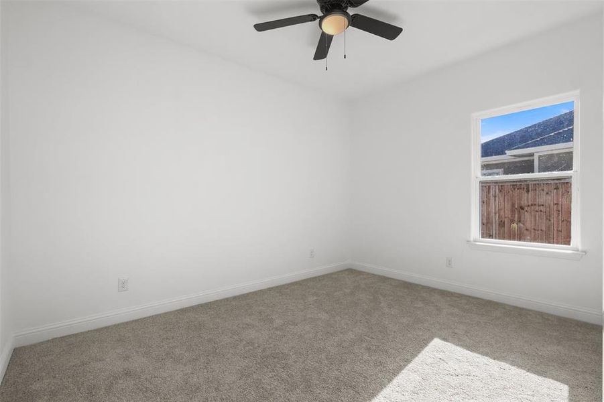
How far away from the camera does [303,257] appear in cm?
396

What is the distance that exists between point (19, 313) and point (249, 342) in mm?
1672

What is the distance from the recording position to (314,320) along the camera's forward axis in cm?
259

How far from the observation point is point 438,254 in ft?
11.5

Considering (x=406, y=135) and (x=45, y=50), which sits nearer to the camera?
(x=45, y=50)

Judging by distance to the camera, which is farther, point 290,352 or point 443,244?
point 443,244

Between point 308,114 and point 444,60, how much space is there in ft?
5.61

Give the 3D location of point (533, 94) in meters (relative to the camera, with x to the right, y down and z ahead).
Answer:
(2.18, -1.00, 2.79)

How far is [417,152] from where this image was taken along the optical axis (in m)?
3.72

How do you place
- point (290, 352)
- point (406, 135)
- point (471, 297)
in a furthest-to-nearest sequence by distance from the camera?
point (406, 135), point (471, 297), point (290, 352)

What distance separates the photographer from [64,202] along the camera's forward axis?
2.31 m

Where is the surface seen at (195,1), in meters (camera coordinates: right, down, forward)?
(-0.83, -1.56, 2.33)

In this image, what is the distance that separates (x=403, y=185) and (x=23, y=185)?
3.76 m

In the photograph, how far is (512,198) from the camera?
9.97ft

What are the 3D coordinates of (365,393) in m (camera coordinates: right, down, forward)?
(0.34, 1.04, 1.60)

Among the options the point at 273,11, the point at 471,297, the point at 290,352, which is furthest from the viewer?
the point at 471,297

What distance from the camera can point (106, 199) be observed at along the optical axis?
8.18 feet

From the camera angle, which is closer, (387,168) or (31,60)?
(31,60)

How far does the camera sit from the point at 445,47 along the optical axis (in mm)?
2957

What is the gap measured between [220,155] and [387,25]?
198 cm

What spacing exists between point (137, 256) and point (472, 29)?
361cm

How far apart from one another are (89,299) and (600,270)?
4.18 metres

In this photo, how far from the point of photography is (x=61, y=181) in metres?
2.30
